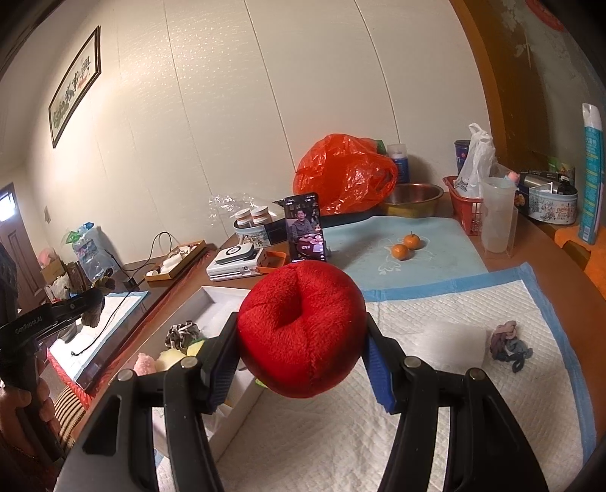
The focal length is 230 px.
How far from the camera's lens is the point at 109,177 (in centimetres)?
101.6

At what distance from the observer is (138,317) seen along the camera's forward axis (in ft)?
2.120

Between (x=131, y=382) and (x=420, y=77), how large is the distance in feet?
3.054

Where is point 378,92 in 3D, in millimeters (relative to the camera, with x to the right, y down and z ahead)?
(259, -546, 611)

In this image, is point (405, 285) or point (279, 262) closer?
point (405, 285)

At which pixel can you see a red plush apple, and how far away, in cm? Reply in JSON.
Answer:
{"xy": [301, 327], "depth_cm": 9.3}

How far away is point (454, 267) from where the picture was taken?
37.2cm

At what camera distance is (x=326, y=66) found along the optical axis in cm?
59.6

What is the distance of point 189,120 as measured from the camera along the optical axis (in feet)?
2.571

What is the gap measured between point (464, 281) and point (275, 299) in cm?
36.6

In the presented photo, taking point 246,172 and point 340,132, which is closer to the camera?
point 340,132

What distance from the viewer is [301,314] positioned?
0.331 ft

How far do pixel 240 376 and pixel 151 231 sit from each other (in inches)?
46.86

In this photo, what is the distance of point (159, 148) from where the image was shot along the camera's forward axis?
87.1 cm

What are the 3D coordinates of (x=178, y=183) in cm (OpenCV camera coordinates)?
(-57.0, -33.7, 94.9)

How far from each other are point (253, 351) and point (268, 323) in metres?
0.014

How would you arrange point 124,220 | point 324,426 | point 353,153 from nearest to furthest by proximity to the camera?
point 324,426 → point 353,153 → point 124,220

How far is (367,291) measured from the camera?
0.391 metres

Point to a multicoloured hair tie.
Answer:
(508, 343)
